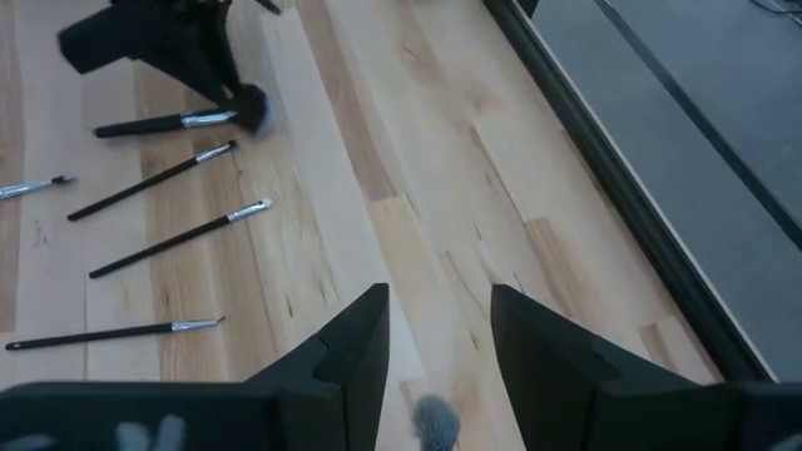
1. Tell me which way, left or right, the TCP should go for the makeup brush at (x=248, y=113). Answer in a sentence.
With the gripper as reference, the makeup brush at (x=248, y=113) sits to the left.
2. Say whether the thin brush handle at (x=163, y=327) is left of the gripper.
yes
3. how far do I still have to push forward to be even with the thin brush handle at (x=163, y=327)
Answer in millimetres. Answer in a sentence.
The axial distance from the jaws to the thin brush handle at (x=163, y=327) is 144 millimetres.
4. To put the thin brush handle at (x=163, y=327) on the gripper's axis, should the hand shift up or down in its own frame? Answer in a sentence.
In the gripper's frame, the vertical direction toward the thin brush handle at (x=163, y=327) is down.
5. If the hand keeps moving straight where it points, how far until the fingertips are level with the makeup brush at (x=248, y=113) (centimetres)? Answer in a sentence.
The axial distance from the jaws to the makeup brush at (x=248, y=113) is 27.6 centimetres.
